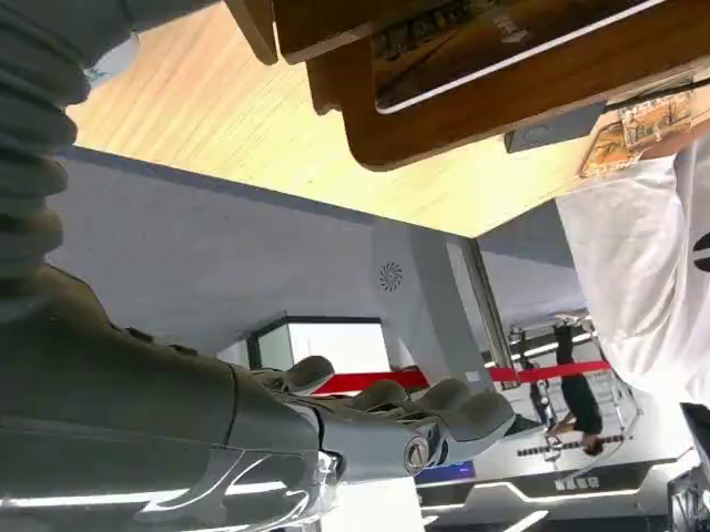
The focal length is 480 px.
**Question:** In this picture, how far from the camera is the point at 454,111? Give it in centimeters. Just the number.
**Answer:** 12.6

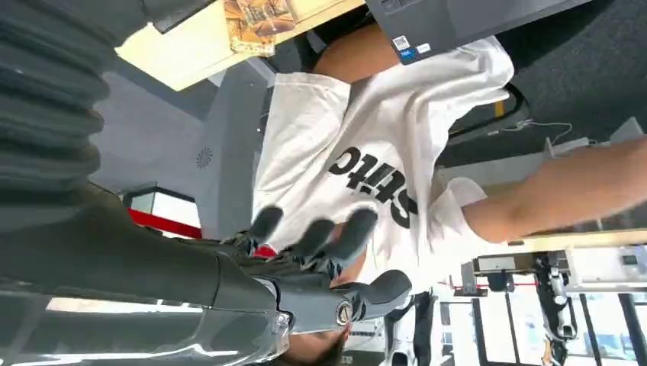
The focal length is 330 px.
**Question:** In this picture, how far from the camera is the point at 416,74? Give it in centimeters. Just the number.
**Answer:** 65.5

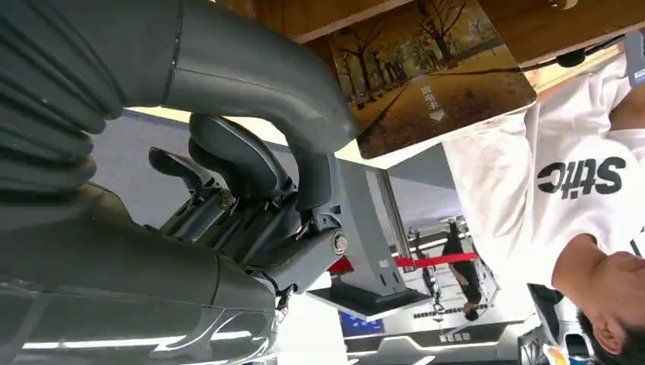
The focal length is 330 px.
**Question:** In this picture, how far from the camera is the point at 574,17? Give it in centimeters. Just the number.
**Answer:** 11.1

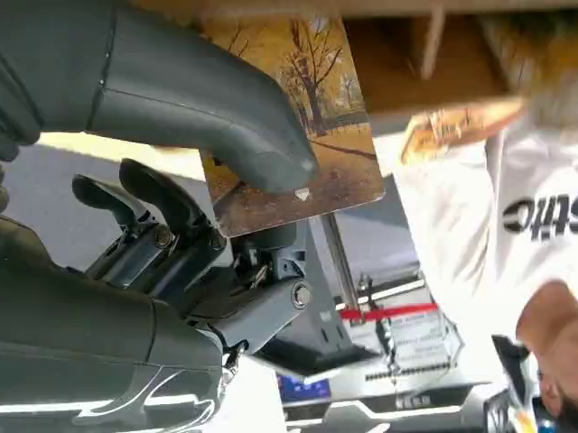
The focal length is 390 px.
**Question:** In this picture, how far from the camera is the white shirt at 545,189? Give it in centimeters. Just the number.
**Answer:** 71.1

